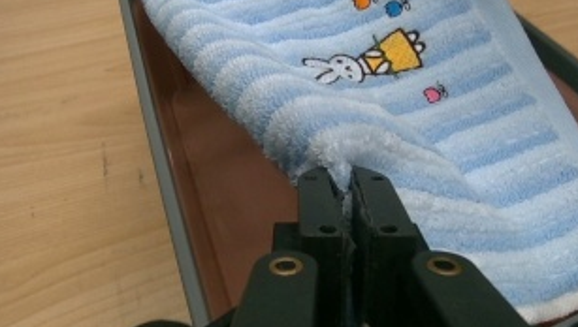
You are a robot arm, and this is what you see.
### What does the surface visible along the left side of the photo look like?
It is a light brown surface with a wood grain.

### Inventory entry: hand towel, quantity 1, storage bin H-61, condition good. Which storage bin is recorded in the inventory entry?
H-61

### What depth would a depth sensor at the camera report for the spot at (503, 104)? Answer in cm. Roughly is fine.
That's 18 centimetres.

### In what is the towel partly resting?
In a brown tray with a dark rim

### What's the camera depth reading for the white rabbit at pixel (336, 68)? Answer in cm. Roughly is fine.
Estimated at 20 centimetres.

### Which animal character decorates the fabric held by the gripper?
The fabric is decorated with a white rabbit character.

